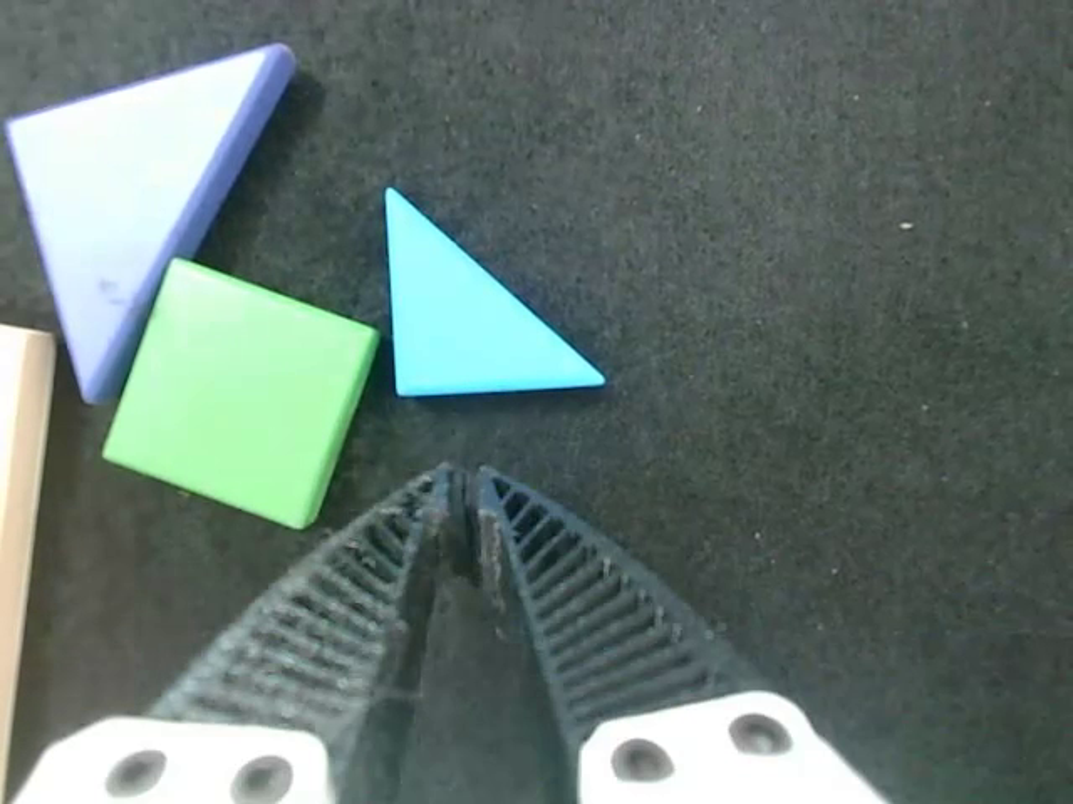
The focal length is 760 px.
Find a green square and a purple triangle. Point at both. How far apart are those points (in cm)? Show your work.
Green square: pixel (243, 394), depth ~ 13.1 cm
Purple triangle: pixel (143, 159), depth ~ 12.9 cm
Difference in the image plane ~ 4.3 cm
Depth difference = 13.1 - 12.9 = 0.2 cm
Straight-line distance = sqrt(difference in the image plane**2 + depth difference**2) = sqrt(4.3**2 + 0.2**2) = 4.3 cm
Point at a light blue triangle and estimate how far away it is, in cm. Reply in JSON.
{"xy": [461, 327], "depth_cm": 12.8}
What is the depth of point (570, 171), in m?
0.136
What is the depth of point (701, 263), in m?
0.136
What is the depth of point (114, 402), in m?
0.138
